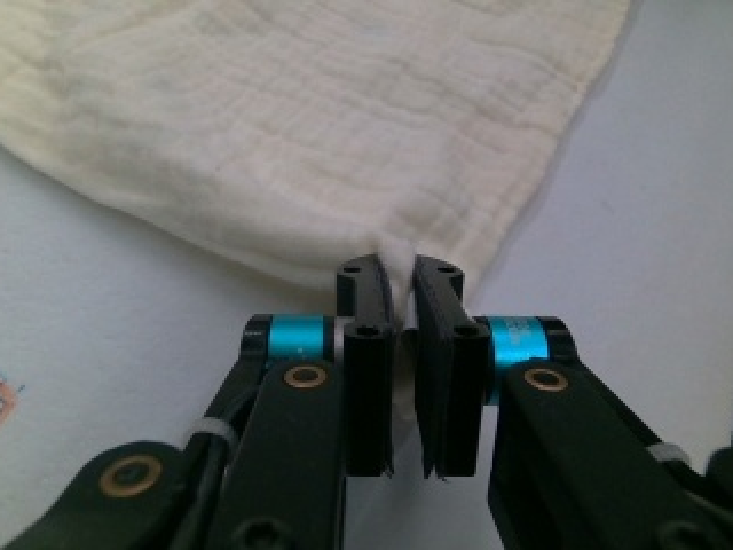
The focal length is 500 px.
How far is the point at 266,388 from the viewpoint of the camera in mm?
67

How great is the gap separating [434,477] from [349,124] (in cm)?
10.1

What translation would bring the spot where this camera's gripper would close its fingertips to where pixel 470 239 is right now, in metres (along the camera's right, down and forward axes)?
(0.022, -0.017, 0.016)

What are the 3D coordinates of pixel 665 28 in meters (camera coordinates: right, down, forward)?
(0.123, -0.101, 0.208)

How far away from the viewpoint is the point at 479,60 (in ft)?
0.590

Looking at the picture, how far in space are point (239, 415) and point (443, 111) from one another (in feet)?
0.416

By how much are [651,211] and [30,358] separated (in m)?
0.175

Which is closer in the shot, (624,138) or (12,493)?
(12,493)

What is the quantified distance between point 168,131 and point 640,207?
140 millimetres

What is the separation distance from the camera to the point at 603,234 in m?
0.150

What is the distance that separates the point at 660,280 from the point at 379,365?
107mm

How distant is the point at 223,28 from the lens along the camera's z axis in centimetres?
16.3

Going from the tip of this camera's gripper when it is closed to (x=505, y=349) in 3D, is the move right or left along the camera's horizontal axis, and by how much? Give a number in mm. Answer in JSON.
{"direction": "right", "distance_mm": 17}

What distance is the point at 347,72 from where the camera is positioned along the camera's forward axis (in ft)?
0.542

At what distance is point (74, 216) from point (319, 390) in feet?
0.319

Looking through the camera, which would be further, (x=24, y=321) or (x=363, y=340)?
(x=24, y=321)

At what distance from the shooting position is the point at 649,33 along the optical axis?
0.206 meters

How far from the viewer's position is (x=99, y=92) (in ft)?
0.426

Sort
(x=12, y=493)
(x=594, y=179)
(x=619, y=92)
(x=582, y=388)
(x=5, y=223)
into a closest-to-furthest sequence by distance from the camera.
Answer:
(x=582, y=388), (x=12, y=493), (x=5, y=223), (x=594, y=179), (x=619, y=92)

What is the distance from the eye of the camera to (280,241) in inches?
4.32

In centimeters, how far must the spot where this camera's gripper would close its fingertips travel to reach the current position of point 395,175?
4.2

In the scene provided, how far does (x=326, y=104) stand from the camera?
155 millimetres

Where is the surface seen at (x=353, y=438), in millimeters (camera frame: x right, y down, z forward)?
(-2, 26, 80)

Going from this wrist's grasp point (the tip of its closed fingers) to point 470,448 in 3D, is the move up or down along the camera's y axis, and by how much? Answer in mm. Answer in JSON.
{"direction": "down", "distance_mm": 20}

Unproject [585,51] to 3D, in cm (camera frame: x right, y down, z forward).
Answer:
(8.4, -8.6, 19.3)

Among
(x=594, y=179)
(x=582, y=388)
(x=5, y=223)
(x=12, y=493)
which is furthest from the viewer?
(x=594, y=179)

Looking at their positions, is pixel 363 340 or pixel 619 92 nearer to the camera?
pixel 363 340
